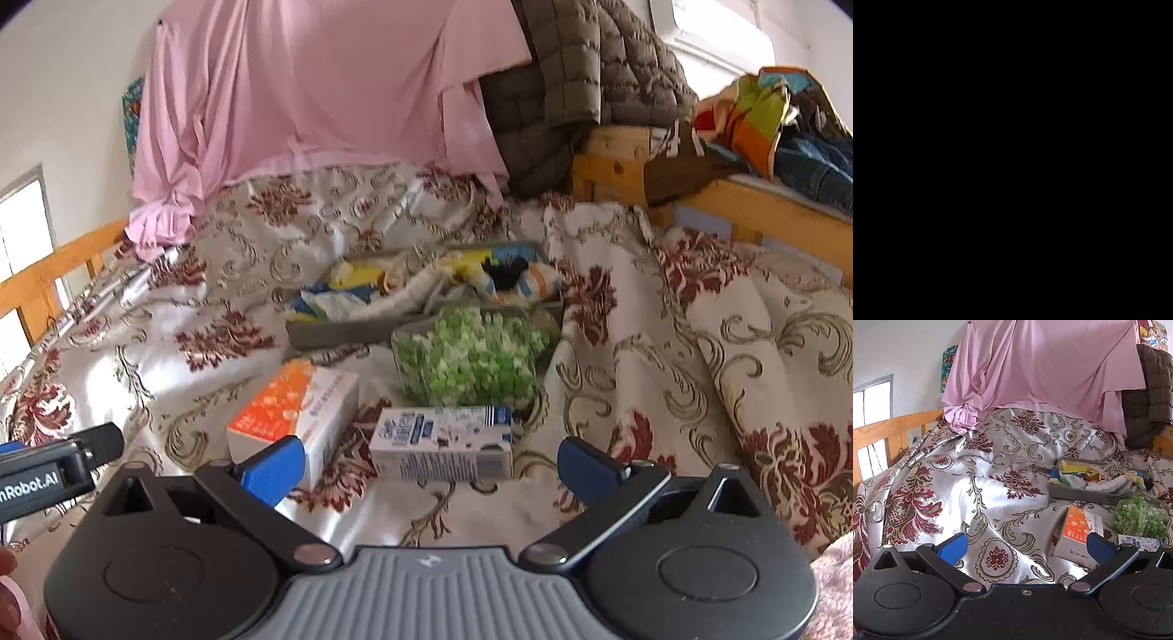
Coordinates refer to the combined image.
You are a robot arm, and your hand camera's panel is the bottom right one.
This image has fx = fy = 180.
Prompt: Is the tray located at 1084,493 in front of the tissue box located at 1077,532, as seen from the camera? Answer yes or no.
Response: no

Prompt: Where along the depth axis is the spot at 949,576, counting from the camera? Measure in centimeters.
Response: roughly 6.5 cm

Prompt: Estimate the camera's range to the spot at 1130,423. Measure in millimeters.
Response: roughly 820 mm

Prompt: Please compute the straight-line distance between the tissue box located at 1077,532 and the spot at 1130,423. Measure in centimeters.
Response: roughly 84.2 cm

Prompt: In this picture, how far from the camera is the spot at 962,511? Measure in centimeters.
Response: roughly 34.0 cm

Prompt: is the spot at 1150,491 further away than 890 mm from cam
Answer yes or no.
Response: no

